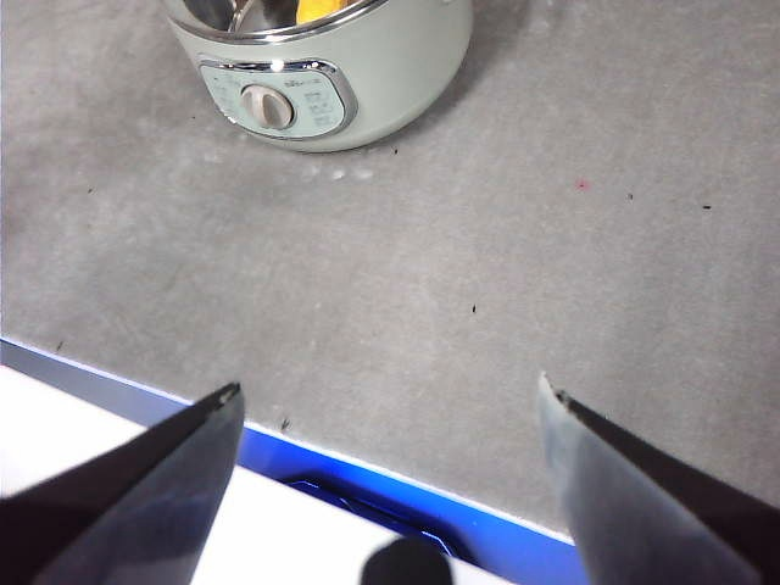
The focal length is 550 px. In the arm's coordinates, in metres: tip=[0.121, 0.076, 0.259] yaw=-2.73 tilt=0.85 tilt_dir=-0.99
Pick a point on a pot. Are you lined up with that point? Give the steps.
Pot: pixel (324, 73)
Where the gripper would land if it went straight down: (465, 504)
Offset right in the picture ≈ -0.080 m
Offset up in the picture ≈ 0.275 m
Picture right, in the arm's axes = (cos(yaw), sin(yaw)) = (cos(-2.73), sin(-2.73)) = (-0.916, -0.400)
Picture up, in the arm's axes = (-sin(yaw), cos(yaw)) = (0.400, -0.916)
Move = offset right × picture right + offset up × picture up = -0.080 × (-0.916, -0.400) + 0.275 × (0.400, -0.916) = (0.183, -0.220) m
Target = tip + move = (0.121, 0.076) + (0.183, -0.220) = (0.304, -0.144) m
Distance to move = √(0.183² + (-0.220)²) = 0.286 m
Lined up (within 0.02 m)? 0.286 ≥ 0.02, so no
